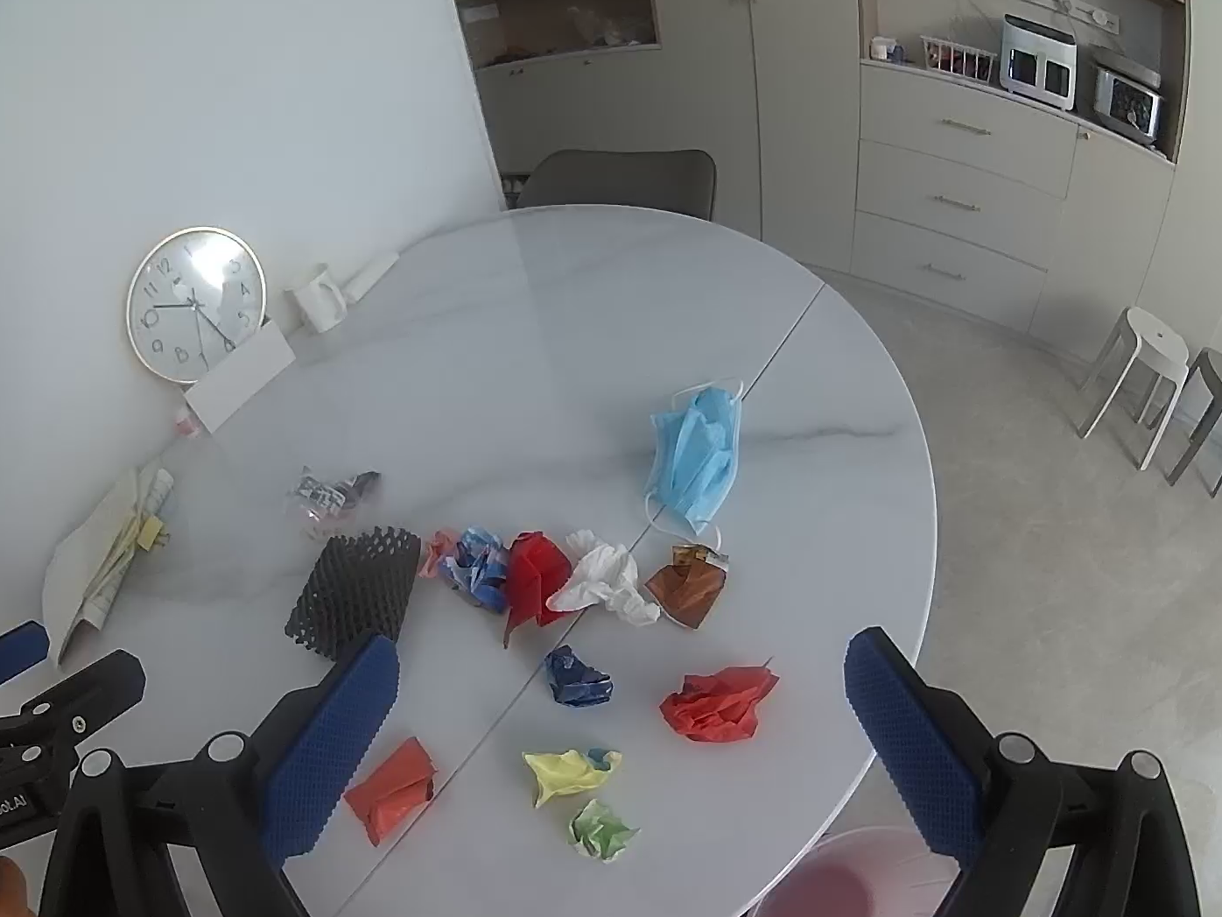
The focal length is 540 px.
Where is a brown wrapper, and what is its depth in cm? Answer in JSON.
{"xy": [686, 592], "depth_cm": 39.0}
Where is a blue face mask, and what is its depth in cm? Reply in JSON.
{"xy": [697, 461], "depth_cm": 43.9}
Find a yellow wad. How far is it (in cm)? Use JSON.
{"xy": [568, 773], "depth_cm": 30.4}
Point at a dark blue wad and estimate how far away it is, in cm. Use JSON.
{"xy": [576, 677], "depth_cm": 35.5}
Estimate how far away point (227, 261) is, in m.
0.618
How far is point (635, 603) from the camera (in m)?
0.371
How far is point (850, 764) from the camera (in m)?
0.299
